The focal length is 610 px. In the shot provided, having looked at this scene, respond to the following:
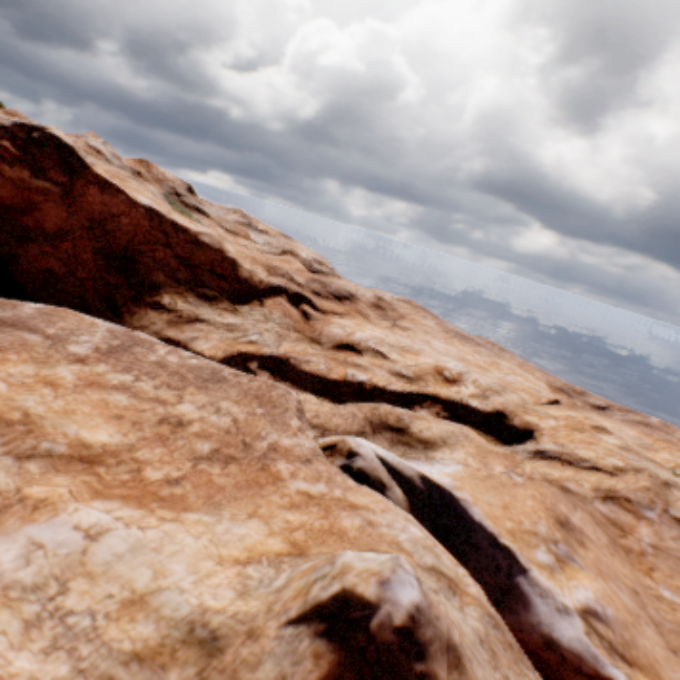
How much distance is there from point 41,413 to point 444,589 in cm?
1198

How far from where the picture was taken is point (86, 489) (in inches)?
598

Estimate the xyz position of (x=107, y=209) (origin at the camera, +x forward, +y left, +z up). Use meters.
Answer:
(34.26, 13.66, 7.70)

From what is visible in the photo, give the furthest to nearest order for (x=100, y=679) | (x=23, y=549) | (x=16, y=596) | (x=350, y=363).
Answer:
(x=350, y=363), (x=23, y=549), (x=16, y=596), (x=100, y=679)

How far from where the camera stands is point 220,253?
38518 mm

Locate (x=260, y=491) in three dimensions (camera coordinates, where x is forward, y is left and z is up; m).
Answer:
(17.28, 2.29, -4.21)

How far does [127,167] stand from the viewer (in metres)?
48.2

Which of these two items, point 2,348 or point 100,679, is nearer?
point 100,679

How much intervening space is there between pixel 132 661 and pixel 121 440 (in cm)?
735

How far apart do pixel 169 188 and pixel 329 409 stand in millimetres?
34920

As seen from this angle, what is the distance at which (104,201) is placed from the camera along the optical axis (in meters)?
34.3

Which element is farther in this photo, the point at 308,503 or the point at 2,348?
the point at 2,348

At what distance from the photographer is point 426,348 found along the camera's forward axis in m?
44.8

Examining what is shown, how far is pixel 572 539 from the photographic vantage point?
2195 cm

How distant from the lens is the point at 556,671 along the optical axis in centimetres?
1788

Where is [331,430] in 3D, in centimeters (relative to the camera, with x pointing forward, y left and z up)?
(2375, 43, -342)

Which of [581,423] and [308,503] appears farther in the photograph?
[581,423]

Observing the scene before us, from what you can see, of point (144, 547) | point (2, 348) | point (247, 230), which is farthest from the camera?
point (247, 230)

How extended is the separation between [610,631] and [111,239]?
30080 mm

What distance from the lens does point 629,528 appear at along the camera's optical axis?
2712 centimetres

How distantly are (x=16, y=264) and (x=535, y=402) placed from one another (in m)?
34.5

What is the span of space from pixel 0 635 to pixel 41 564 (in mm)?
1946

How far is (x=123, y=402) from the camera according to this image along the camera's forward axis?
1899 cm
